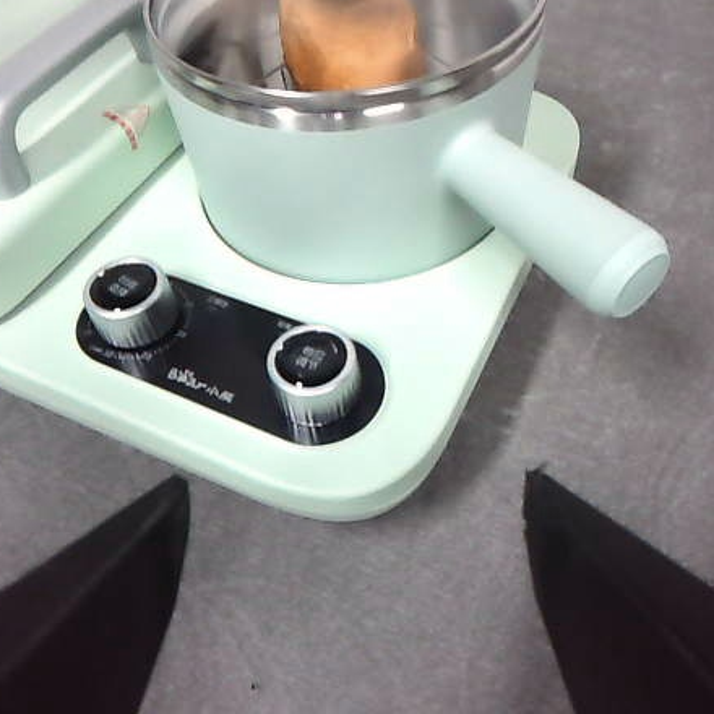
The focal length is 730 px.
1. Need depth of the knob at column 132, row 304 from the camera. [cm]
28.6cm.
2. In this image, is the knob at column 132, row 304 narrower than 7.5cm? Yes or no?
Yes.
